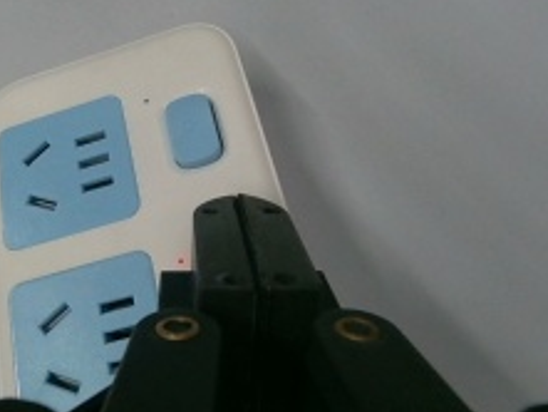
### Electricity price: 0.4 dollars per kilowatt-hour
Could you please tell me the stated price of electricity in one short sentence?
The electricity price is 0.4 dollars per kilowatt-hour.

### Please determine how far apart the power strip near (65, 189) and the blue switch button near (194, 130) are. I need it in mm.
34 mm

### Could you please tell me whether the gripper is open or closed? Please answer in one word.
Closed

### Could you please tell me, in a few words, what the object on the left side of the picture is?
A power strip

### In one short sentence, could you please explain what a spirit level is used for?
A spirit level is used to check whether a surface is perfectly horizontal or vertical.

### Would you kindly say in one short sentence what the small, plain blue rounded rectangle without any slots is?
It is a switch button.

